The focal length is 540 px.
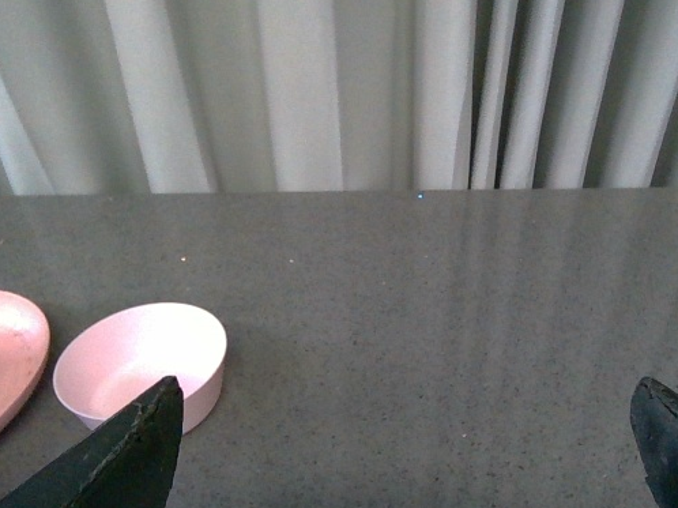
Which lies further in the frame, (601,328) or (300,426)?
(601,328)

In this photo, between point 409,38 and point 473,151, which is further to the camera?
point 473,151

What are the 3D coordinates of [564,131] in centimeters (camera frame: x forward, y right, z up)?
(66.8, 28.2, 15.3)

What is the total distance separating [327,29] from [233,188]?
0.850 feet

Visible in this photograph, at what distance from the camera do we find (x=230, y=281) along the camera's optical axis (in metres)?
0.56

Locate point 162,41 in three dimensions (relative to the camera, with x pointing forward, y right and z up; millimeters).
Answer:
(626, -198, 240)

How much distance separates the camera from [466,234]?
0.63 m

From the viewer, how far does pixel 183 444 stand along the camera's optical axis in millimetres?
376

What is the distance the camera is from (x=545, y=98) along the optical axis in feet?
2.08

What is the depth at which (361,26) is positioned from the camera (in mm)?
618

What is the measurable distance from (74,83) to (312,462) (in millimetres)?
566

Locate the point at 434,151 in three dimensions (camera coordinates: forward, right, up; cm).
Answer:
(69.1, 12.3, 13.0)

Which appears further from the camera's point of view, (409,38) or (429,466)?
(409,38)

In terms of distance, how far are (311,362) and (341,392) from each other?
0.140ft

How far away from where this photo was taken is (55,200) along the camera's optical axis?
28.89 inches

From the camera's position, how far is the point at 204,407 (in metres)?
0.38

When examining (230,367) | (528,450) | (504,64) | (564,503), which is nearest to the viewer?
(564,503)

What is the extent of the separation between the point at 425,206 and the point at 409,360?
0.985 ft

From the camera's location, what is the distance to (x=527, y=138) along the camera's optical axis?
66.5 centimetres

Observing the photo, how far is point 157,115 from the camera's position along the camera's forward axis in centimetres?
67.9

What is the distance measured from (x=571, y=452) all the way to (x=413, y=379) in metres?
0.13

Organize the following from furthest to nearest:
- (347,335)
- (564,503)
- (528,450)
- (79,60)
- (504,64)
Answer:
(79,60), (504,64), (347,335), (528,450), (564,503)

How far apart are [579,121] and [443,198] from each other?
0.626 feet
